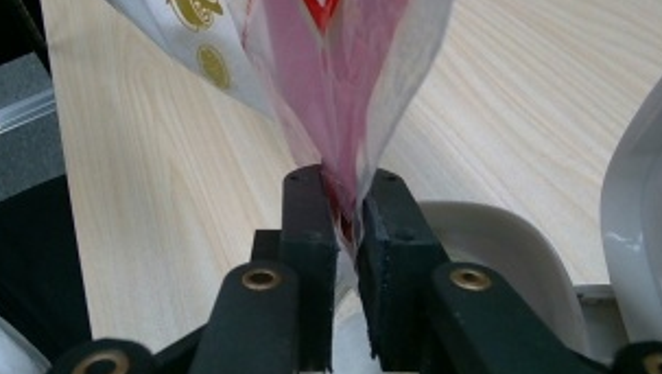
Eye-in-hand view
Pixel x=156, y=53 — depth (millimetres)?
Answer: 359
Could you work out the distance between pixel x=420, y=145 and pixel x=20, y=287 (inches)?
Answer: 12.7
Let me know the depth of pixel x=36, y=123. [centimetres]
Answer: 124.0
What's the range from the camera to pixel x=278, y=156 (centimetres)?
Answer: 28.9
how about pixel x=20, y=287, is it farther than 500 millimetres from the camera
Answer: no
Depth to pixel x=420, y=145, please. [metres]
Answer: 0.280
